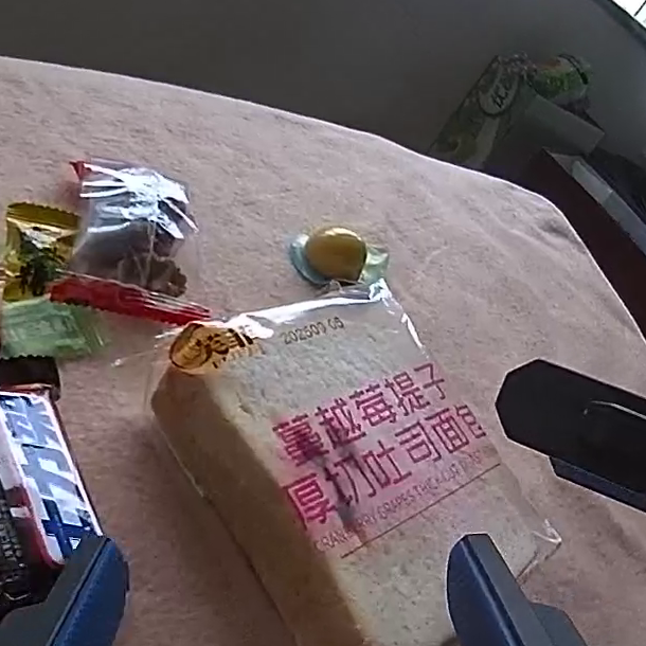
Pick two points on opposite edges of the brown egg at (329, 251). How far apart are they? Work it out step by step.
Real size ≈ 2.8 cm
Endpoints: (304, 246), (367, 259)
Size in the image = √((367 - 304)² + (259 - 246)²) = 64 px
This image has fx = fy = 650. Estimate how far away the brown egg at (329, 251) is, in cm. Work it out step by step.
Distance from the camera = focal length · real size / size in the image = 650 · 2.8 / 64 = 28.4 cm
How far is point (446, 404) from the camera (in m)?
0.194
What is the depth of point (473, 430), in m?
0.194
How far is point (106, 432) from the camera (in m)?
0.186
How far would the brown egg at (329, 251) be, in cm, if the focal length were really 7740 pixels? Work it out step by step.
Distance from the camera = focal length · real size / size in the image = 7740 · 2.8 / 64 = 338.6 cm
